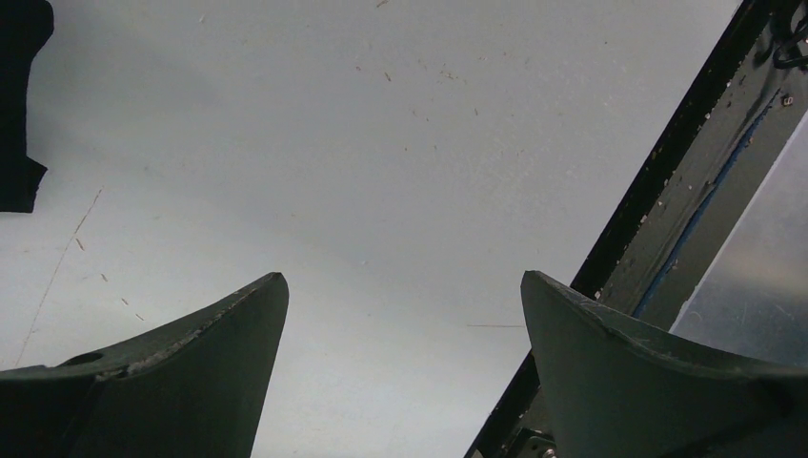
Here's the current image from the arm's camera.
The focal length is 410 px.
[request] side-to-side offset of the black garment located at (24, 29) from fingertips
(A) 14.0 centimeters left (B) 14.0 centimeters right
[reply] (A)
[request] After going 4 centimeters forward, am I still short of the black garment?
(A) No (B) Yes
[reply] (B)
